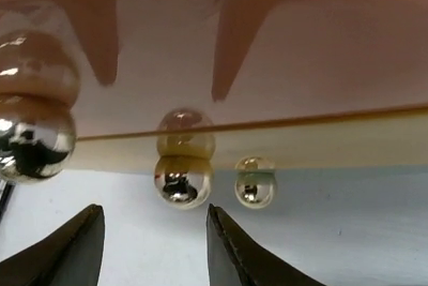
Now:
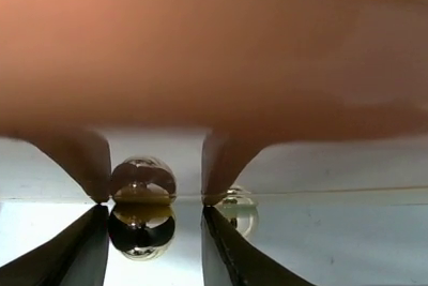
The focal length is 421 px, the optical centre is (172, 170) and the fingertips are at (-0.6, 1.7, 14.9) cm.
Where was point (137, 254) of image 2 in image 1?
[178, 201]
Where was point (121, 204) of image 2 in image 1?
[165, 156]
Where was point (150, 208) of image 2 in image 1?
[192, 160]
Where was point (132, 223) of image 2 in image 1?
[173, 173]
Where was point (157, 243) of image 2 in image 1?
[197, 193]
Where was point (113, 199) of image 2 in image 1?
[159, 151]
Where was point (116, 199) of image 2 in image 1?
[161, 151]
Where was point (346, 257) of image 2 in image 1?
[353, 230]
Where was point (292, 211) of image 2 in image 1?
[306, 187]
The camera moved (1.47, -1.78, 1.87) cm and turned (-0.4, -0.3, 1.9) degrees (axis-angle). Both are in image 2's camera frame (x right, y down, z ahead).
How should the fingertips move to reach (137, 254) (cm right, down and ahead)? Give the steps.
In image 1: (178, 201)
Lens distortion: small
Corrected for the turn = (178, 201) rotated by (0.4, 0.3, -1.9) degrees = (181, 198)
Shift in y = 198 - 254 = -56 px
Pixels from centre = 198 - 170 = 28 px
Depth = (focal length * move down - pixels from centre * move ahead) / shift = (421 * (-1.78) - 28 * 1.87) / (-56) = (-749.38 - 52.36) / (-56) = -801.74 / (-56) = 14.3 cm
Right of the camera = (x - centre x) * depth / focal length = (137 - 172) * 14.3 / 421 = -1.2 cm
Down from the camera = (y - centre y) * depth / focal length = (254 - 170) * 14.3 / 421 = 2.9 cm
Offset = (right, down, depth) - fingertips = (-1.2, 2.9, 14.3) - (-0.6, 1.7, 14.9) = (-0.6, 1.2, -0.6) cm
Between the fingers? yes
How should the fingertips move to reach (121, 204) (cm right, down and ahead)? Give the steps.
In image 1: (165, 156)
Lens distortion: small
Corrected for the turn = (165, 156) rotated by (0.4, 0.3, -1.9) degrees = (167, 153)
Shift in y = 153 - 204 = -51 px
Pixels from centre = 153 - 170 = -17 px
Depth = (focal length * move down - pixels from centre * move ahead) / shift = (421 * (-1.78) - (-17) * 1.87) / (-51) = (-749.38 - (-31.79)) / (-51) = -717.59 / (-51) = 14.1 cm
Right of the camera = (x - centre x) * depth / focal length = (121 - 172) * 14.1 / 421 = -1.7 cm
Down from the camera = (y - centre y) * depth / focal length = (204 - 170) * 14.1 / 421 = 1.1 cm
Offset = (right, down, depth) - fingertips = (-1.7, 1.1, 14.1) - (-0.6, 1.7, 14.9) = (-1.1, -0.6, -0.8) cm
Between the fingers? yes
